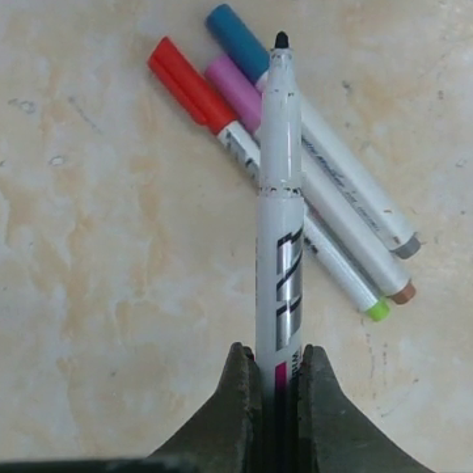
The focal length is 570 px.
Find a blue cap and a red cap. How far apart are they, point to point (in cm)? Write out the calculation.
Blue cap: pixel (240, 43), depth ~ 21.4 cm
Red cap: pixel (173, 71), depth ~ 21.5 cm
Difference in the image plane ~ 2.7 cm
Depth difference = 21.5 - 21.4 = 0.1 cm
Total distance = sqrt(difference in the image plane**2 + depth difference**2) = sqrt(2.7**2 + 0.1**2) = 2.7 cm
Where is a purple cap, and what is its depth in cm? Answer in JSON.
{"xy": [224, 76], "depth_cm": 21.7}
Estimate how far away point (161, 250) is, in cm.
23.8
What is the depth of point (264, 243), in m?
0.12
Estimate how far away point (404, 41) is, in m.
0.22
